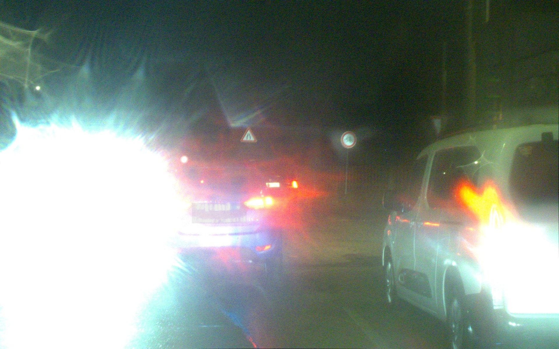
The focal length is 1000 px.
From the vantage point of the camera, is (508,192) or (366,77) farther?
(366,77)

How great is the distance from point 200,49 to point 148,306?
2978 cm

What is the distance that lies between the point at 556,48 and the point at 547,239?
3743 centimetres

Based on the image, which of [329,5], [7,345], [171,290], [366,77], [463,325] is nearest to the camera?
[463,325]

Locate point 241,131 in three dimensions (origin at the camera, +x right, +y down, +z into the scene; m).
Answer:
(-1.79, -1.96, 49.76)

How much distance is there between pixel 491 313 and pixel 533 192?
0.81 meters

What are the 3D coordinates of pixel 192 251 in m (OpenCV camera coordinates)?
(-1.07, 0.99, 12.43)

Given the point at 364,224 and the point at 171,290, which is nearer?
the point at 171,290

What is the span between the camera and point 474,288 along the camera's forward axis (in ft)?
20.9

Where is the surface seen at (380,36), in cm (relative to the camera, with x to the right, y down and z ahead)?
(370, -480, 3578)

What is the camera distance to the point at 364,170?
36.2 meters

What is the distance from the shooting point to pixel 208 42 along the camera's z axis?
36160mm

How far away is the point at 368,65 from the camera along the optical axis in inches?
1411

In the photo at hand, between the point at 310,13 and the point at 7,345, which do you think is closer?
the point at 7,345

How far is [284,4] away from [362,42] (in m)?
3.73

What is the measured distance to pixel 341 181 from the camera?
36151 mm

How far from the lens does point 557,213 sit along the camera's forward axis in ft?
20.6

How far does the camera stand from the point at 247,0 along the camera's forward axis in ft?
123

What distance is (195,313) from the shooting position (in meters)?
12.3

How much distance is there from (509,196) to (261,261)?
6.37 meters

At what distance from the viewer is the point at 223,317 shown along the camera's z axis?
12345 millimetres

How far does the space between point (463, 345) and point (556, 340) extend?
48.7 inches

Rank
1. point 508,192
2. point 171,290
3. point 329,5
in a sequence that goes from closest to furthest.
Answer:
point 508,192 < point 171,290 < point 329,5
